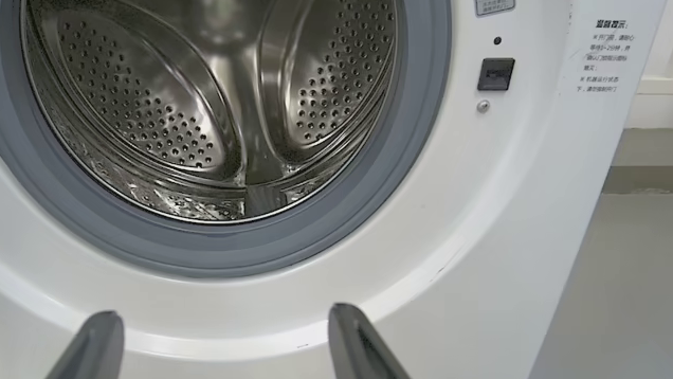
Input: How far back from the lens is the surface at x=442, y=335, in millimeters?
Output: 462 mm
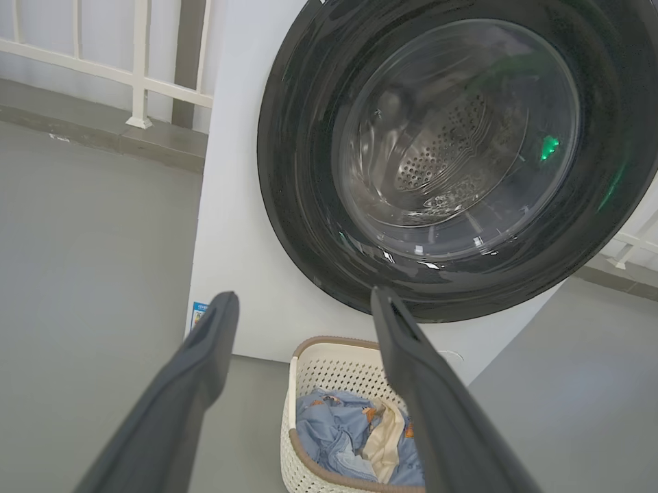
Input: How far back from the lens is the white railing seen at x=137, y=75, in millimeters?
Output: 1023 mm
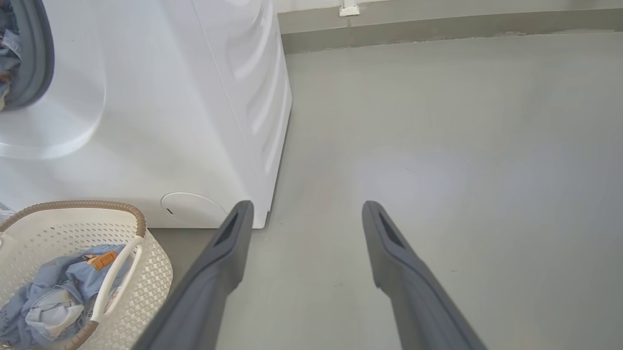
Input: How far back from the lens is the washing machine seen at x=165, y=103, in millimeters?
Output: 281 mm
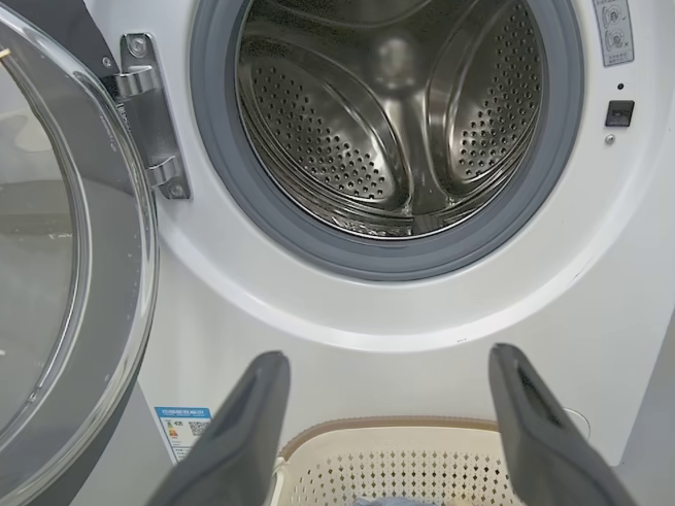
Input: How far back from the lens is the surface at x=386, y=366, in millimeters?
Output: 538 mm
